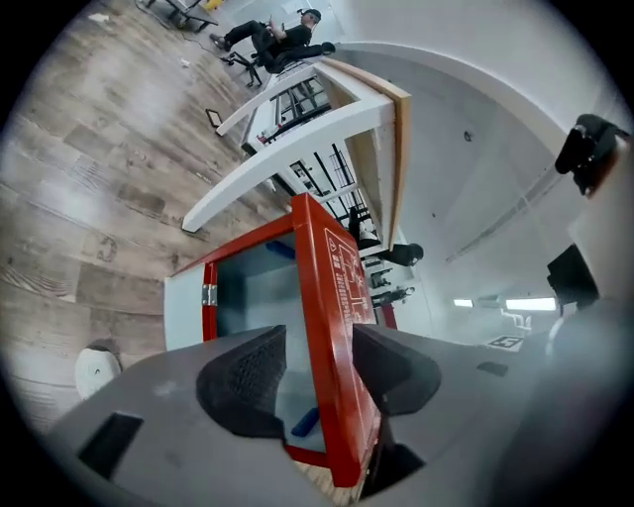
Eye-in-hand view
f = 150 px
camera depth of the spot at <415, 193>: 4.7 meters
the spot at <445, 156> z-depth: 2.6 meters
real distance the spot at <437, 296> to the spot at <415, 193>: 3.8 meters
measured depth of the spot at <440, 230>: 4.2 meters
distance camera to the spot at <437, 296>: 4.4 meters
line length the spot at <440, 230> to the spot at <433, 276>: 1.7 meters
